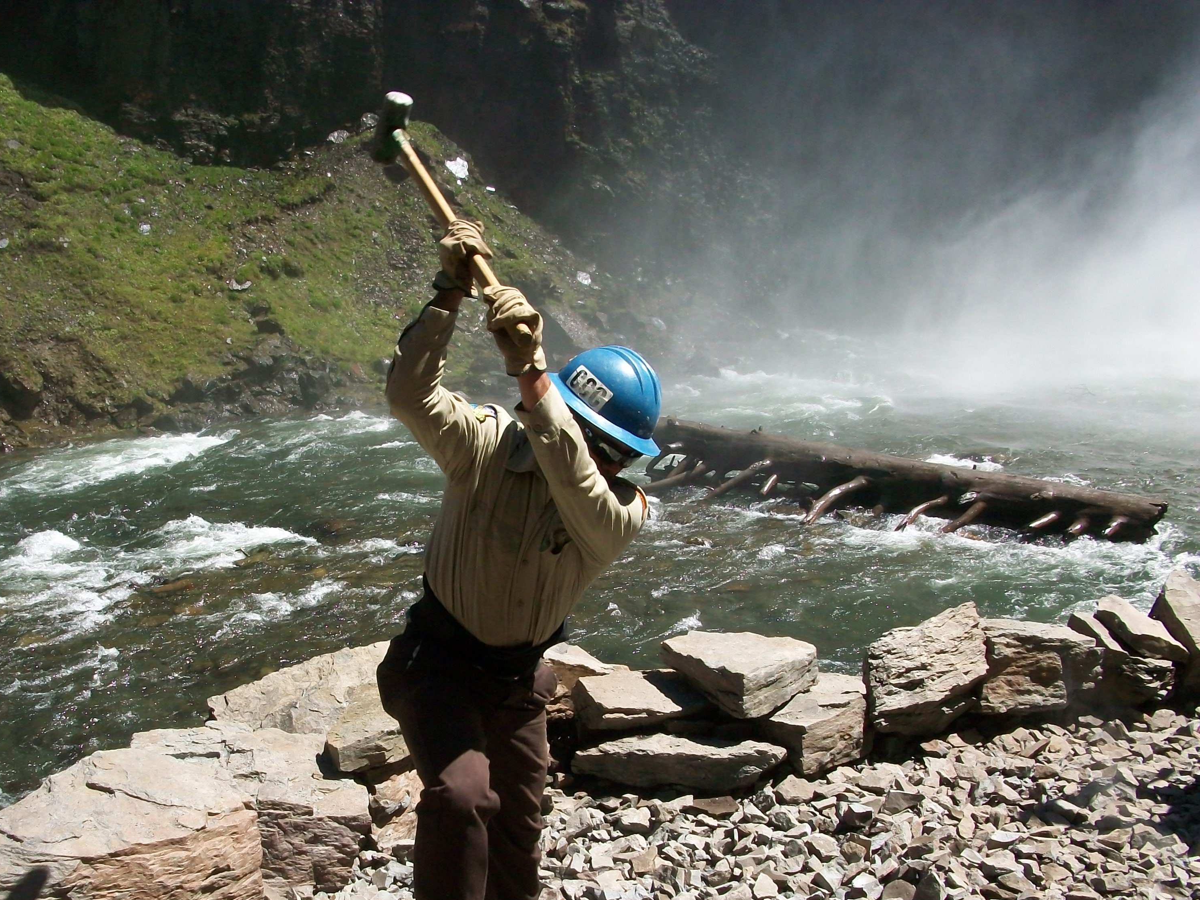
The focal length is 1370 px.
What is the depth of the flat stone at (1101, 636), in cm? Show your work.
Opposite edges: (1069, 617), (1128, 653)
Physical span: about 32.9 cm
Span in pixels = sqrt((1128 - 1069)^2 + (653 - 617)^2) = 69 px
Depth = focal length * physical span / span in pixels = 1370 * 32.9 / 69 = 653.2 cm
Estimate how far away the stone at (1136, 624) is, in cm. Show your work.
Opposite edges: (1097, 604), (1187, 660)
Physical span: about 43.3 cm
Span in pixels = sqrt((1187 - 1097)^2 + (660 - 604)^2) = 106 px
Depth = focal length * physical span / span in pixels = 1370 * 43.3 / 106 = 559.6 cm
